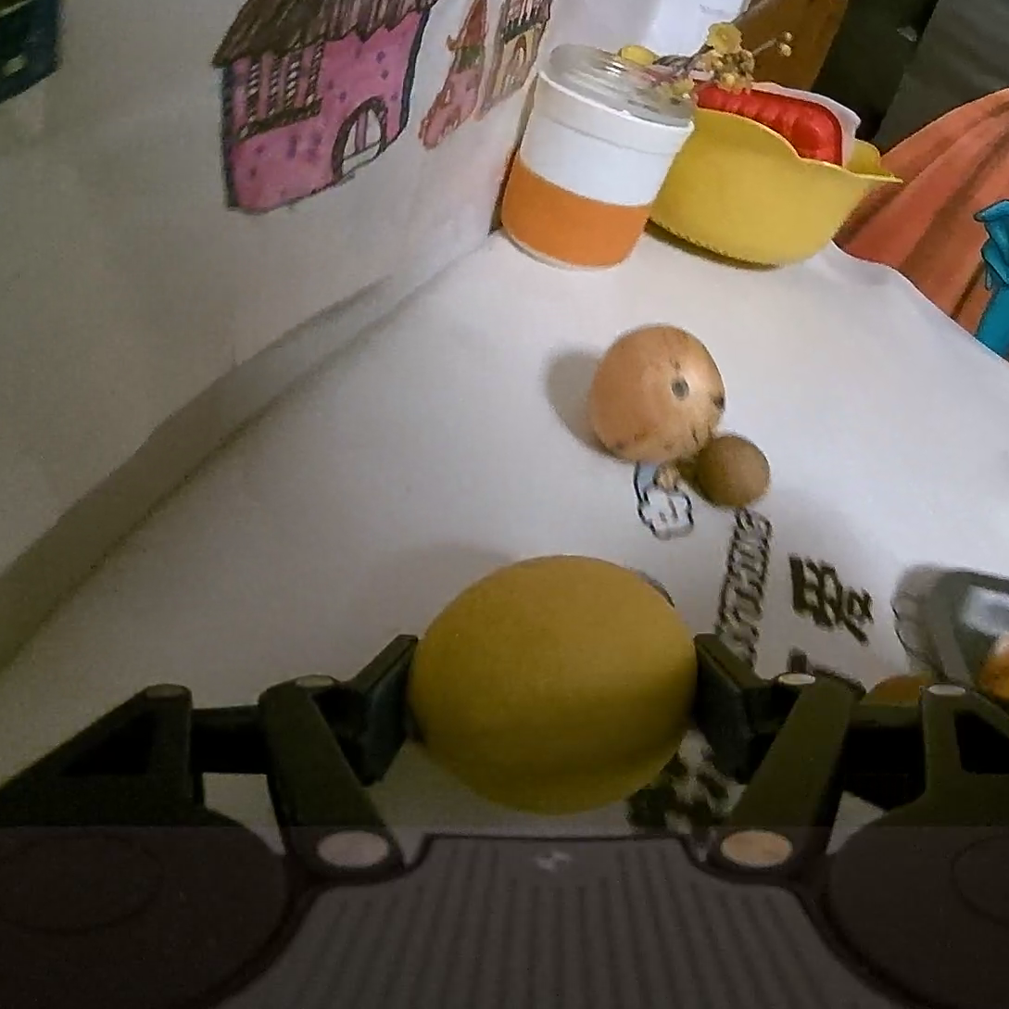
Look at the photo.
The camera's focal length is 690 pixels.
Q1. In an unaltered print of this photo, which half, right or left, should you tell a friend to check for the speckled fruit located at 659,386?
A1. Right.

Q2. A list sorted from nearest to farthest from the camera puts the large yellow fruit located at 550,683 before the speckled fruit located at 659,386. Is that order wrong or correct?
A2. Correct.

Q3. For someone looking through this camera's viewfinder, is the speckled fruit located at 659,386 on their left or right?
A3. Right.

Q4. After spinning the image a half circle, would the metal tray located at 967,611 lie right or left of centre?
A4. Left.

